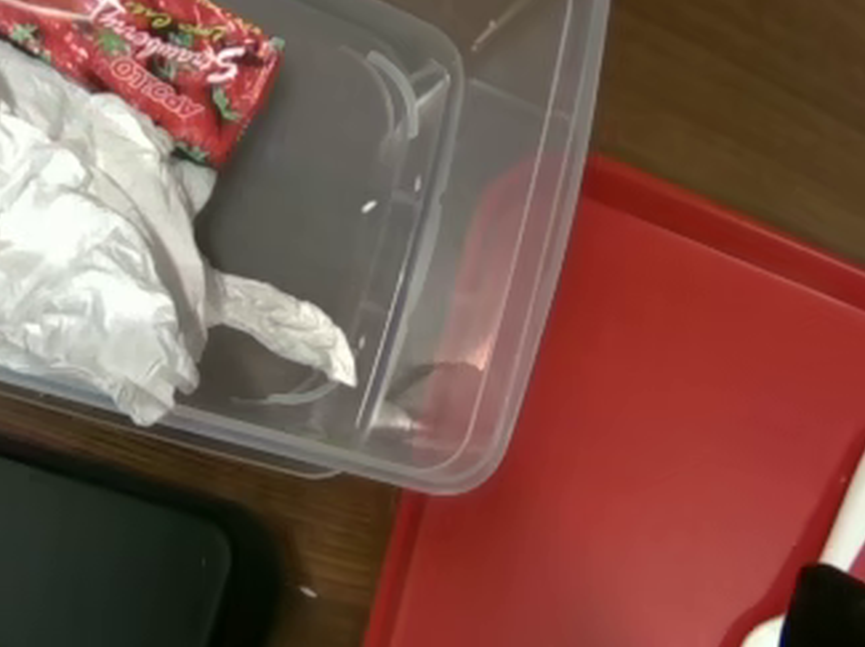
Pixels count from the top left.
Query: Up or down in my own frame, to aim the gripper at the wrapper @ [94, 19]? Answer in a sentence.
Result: To aim directly at the wrapper @ [94, 19], the end effector must shift, in its own frame, up.
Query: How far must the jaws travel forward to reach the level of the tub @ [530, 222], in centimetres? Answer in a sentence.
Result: The tub @ [530, 222] lies ahead of the gripper tips, along the gripper axis, by 17.1 cm.
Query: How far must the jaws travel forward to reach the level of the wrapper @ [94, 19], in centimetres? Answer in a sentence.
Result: The wrapper @ [94, 19] lies ahead of the gripper tips, along the gripper axis, by 24.7 cm.
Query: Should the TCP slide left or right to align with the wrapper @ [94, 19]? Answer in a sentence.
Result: Aligning the TCP with the wrapper @ [94, 19] requires a shift to the left.
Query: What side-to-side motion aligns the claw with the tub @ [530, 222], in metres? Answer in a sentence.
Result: The lateral offset of the tub @ [530, 222] from the gripper fingertips is 0.048 m to the right.
